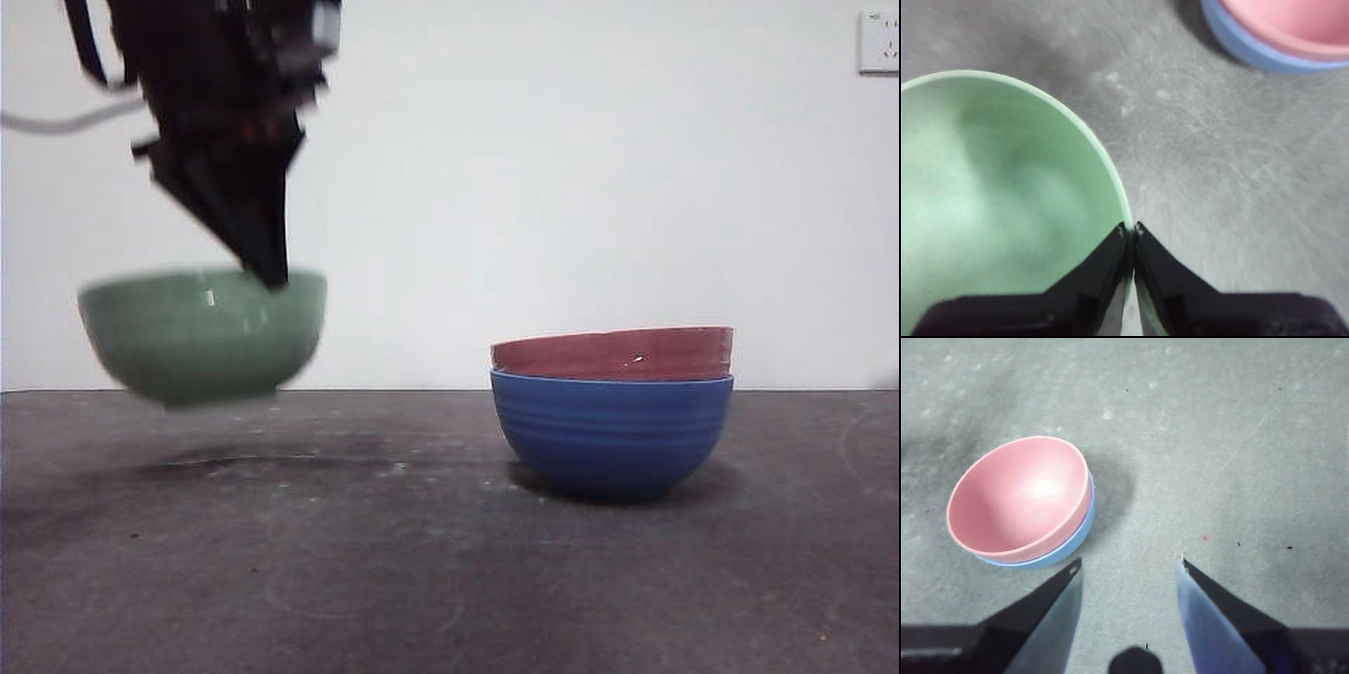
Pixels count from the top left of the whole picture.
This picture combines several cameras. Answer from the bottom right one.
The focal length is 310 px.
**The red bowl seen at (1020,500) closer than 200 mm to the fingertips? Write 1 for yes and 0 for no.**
0

